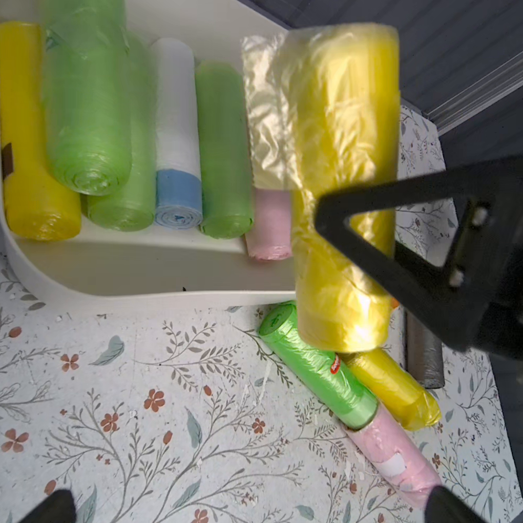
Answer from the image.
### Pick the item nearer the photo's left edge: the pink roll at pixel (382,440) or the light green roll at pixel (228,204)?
the light green roll

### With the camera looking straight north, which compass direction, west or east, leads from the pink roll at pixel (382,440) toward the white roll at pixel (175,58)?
west

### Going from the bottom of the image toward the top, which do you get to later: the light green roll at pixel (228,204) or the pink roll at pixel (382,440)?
the light green roll

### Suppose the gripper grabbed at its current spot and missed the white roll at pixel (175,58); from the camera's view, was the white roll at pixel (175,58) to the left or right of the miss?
left

